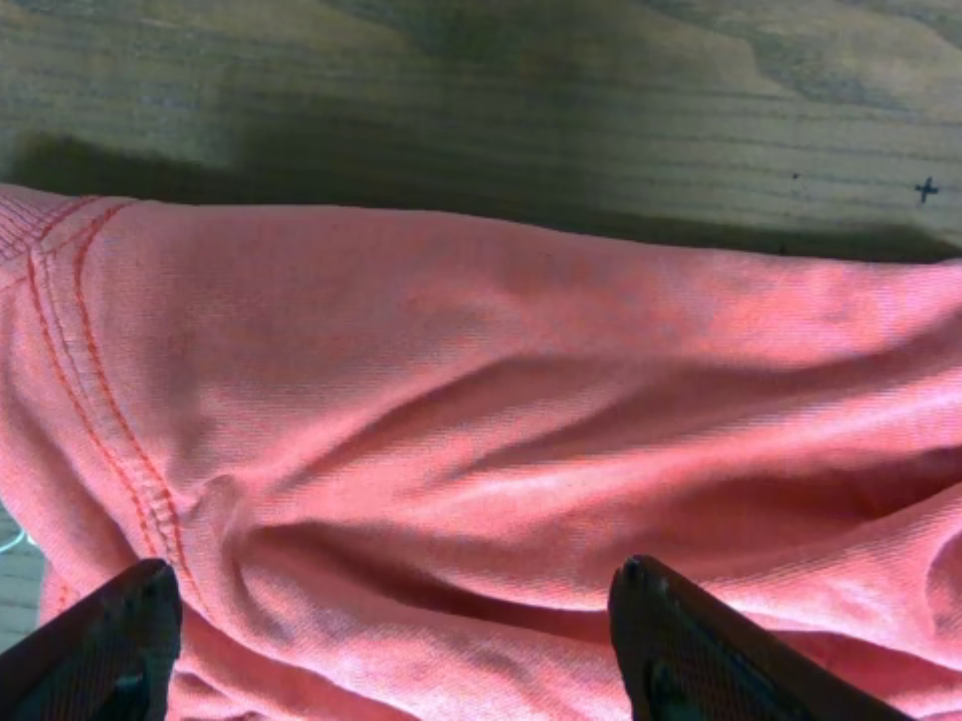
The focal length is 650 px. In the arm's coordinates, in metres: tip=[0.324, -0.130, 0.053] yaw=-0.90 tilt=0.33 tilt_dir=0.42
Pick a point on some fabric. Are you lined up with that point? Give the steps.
Fabric: pixel (385, 411)
Where the gripper would land: (374, 487)
Gap right in the image ≈ 0.002 m
Gap up in the image ≈ 0.017 m
Image right, in the arm's axes = (cos(yaw), sin(yaw)) = (cos(-0.90), sin(-0.90)) = (0.622, -0.783)
Image up, in the arm's axes = (-sin(yaw), cos(yaw)) = (0.783, 0.622)
Move = gap right × image right + gap up × image up = 0.002 × (0.622, -0.783) + 0.017 × (0.783, 0.622) = (0.015, 0.009) m
Target = tip + move = (0.324, -0.130) + (0.015, 0.009) = (0.339, -0.121) m
Length of the move = √(0.015² + 0.009²) = 0.017 m
Lined up (within 0.02 m)? 0.017 < 0.02, so yes
